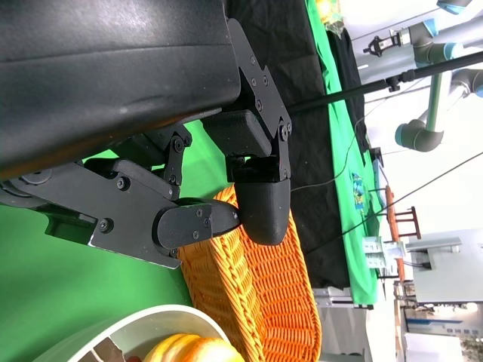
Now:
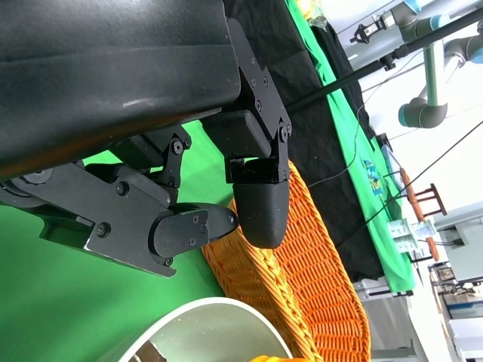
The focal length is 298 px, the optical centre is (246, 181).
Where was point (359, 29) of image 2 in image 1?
[374, 41]
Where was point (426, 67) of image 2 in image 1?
[431, 91]
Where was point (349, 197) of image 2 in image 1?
[330, 206]
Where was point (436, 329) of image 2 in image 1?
[388, 343]
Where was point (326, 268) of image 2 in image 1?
[292, 277]
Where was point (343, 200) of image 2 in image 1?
[325, 209]
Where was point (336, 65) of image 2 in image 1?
[344, 74]
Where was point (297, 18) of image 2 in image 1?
[314, 20]
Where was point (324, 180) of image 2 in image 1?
[309, 186]
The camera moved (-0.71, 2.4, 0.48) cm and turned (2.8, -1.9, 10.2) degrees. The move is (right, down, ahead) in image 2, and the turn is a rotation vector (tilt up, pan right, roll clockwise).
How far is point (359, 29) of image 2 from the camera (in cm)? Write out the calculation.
Match in image 1: (374, 41)
Lens distortion: small
With the camera's turn undone = (374, 41) rotated by (-2.8, 1.9, -10.2) degrees = (357, 36)
Shift in y = 36 − 29 = 7 px, too small to triangulate
Depth by eye ≈ 125.7 cm
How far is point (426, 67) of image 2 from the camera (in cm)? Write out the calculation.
Match in image 1: (431, 91)
Lens distortion: small
With the camera's turn undone = (431, 91) rotated by (-2.8, 1.9, -10.2) degrees = (424, 73)
Shift in y = 73 − 67 = 6 px, too small to triangulate
Depth by eye ≈ 119.5 cm
